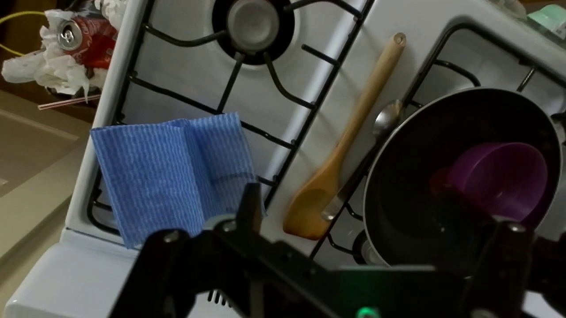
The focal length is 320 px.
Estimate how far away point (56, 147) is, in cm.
106.6
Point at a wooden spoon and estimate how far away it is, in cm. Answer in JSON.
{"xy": [329, 175], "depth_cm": 44.5}
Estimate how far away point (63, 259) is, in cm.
44.3
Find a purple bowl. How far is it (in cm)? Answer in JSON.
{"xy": [502, 181], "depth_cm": 44.3}
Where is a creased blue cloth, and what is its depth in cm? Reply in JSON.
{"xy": [161, 176], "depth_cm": 39.5}
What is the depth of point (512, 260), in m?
0.090
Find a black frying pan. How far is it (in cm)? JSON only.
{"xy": [409, 194], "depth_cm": 45.4}
